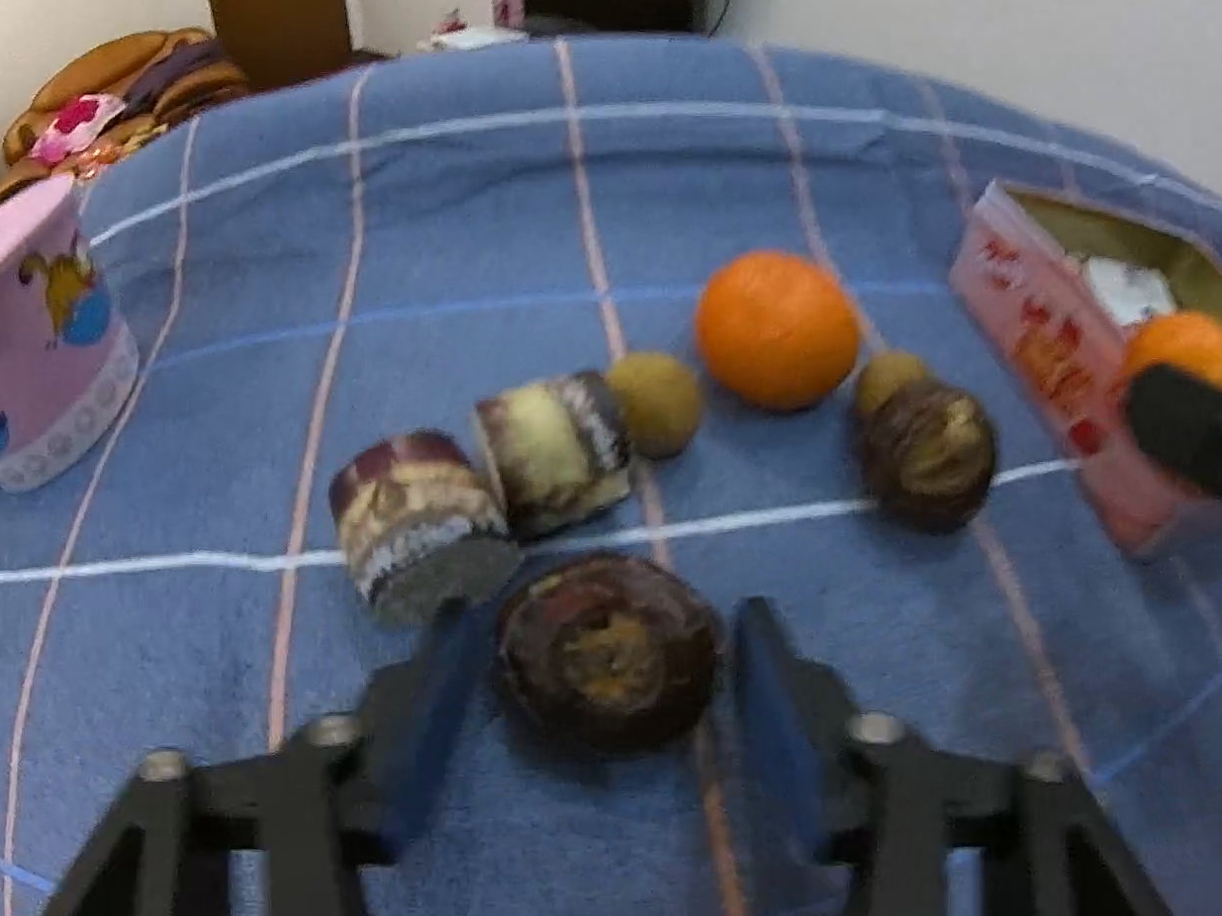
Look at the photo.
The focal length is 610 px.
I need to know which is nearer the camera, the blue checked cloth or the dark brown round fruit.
The dark brown round fruit.
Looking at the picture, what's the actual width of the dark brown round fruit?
About 4.0 cm.
